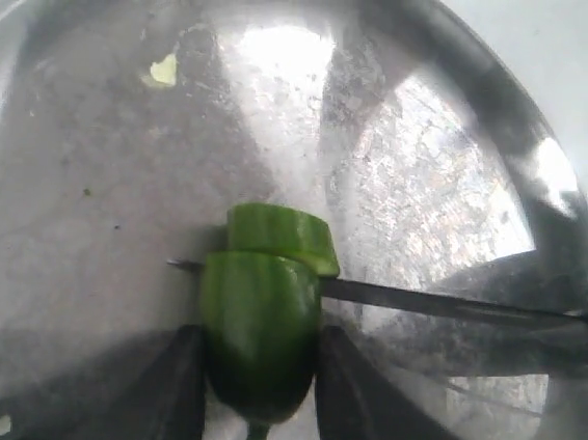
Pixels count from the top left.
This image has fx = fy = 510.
Q: Up or down, and how much, to bring the fingers in line with the cut slice near (282, 234) in the wrist camera picture, in mm? Roughly is fine. Leave out the unit. Use signs: + is up.
A: 29
Q: Given the gripper's current pointing direction, how far ahead of the fingertips is the cut slice near (282, 234), in mm? Roughly is fine. Leave out the unit.
A: 8
Q: Should the arm shift up or down, in the image from its camera, to be aimed at the dark green vegetable near (261, 332)?
A: up
